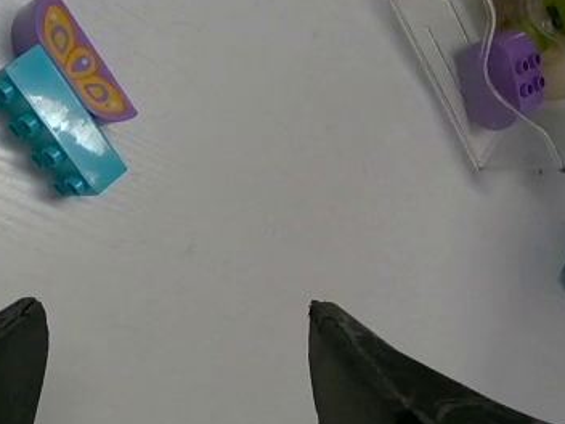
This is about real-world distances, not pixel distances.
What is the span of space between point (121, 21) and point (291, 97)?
0.368 feet

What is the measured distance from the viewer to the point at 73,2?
28.7 cm

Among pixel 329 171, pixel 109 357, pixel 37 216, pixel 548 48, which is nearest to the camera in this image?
pixel 37 216

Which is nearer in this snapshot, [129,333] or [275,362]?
[129,333]

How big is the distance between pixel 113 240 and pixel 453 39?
0.986ft

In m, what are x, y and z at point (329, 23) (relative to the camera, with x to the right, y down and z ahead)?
(0.027, -0.114, 0.395)

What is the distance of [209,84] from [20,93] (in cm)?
11.7

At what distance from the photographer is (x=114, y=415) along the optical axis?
0.30 metres

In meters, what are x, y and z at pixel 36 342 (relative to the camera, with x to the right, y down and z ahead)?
(-0.055, 0.029, 0.133)

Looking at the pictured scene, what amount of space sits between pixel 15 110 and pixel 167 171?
88 mm

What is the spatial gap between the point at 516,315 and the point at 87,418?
1.216ft

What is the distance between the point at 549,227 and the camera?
1.851ft

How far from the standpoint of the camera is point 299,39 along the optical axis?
379 millimetres

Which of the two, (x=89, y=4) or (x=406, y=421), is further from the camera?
(x=89, y=4)

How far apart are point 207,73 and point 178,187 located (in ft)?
0.21

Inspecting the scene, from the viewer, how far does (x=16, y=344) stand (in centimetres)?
11.8

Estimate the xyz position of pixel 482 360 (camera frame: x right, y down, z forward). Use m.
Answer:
(0.152, 0.115, 0.502)

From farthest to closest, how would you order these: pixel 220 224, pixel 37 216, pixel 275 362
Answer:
pixel 275 362 → pixel 220 224 → pixel 37 216

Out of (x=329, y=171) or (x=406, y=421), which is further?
(x=329, y=171)

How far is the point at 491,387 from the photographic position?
0.51m

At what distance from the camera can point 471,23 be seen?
48.7cm

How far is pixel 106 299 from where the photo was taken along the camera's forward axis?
0.30 m

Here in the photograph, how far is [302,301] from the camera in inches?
14.98
